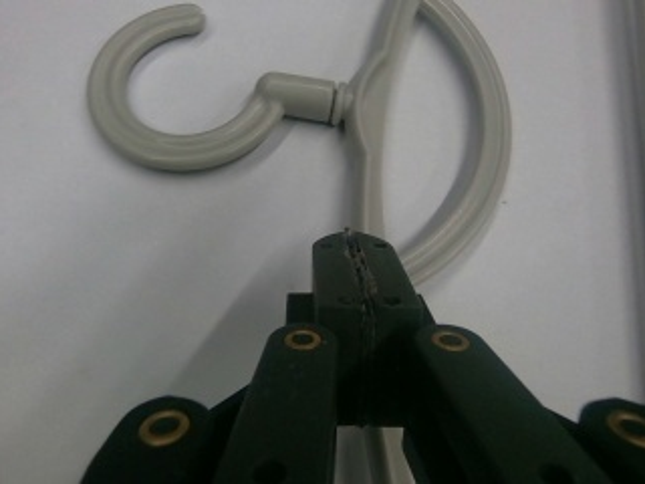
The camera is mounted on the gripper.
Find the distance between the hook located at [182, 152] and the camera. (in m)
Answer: Roughly 0.139m.
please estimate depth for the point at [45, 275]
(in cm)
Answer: Somewhere near 12.5cm.
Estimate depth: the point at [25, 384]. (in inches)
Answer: About 4.5in.
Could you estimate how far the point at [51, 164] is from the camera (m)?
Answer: 0.137m or so.
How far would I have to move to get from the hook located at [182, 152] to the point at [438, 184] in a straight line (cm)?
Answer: It's about 8.3cm.
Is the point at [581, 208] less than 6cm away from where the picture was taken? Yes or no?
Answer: no
